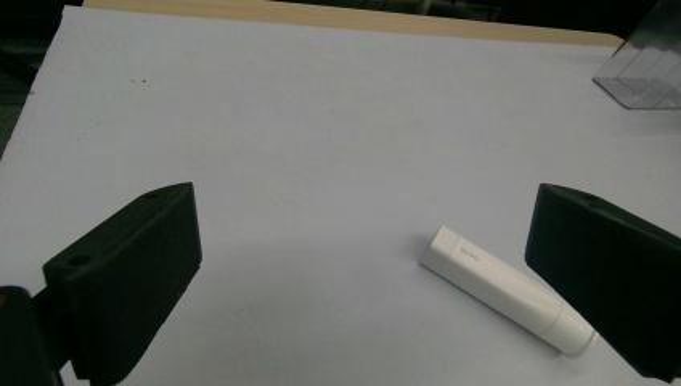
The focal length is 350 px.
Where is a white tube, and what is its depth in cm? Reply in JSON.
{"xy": [506, 288], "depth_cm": 18.2}
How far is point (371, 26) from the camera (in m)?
0.429
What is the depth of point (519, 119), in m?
0.330
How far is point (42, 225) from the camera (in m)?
0.175
